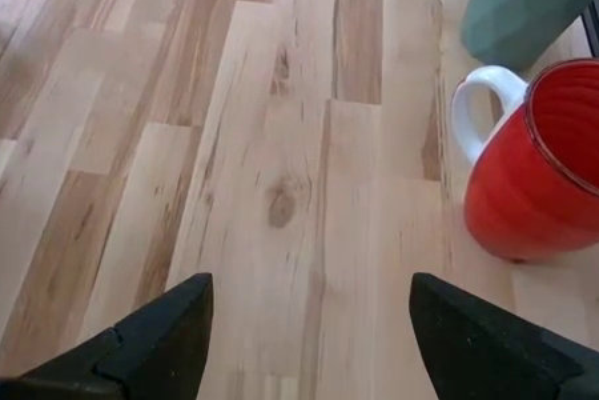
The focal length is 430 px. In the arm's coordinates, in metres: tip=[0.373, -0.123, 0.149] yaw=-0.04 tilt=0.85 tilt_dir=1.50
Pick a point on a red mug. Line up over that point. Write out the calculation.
Red mug: pixel (575, 148)
Where the gripper would land: (286, 384)
Gap right in the image ~ 0.173 m
Gap up in the image ~ 0.125 m
Image right, in the arm's axes = (cos(yaw), sin(yaw)) = (cos(-0.04), sin(-0.04)) = (0.999, -0.040)
Image up, in the arm's axes = (-sin(yaw), cos(yaw)) = (0.040, 0.999)
Move = gap right * image right + gap up * image up = 0.173 * (0.999, -0.040) + 0.125 * (0.040, 0.999) = (0.178, 0.118) m
Target = tip + move = (0.373, -0.123) + (0.178, 0.118) = (0.551, -0.005) m
Length of the move = sqrt(0.178**2 + 0.118**2) = 0.214 m
Lined up before the move (within 0.02 m)? 0.214 >= 0.02, so no
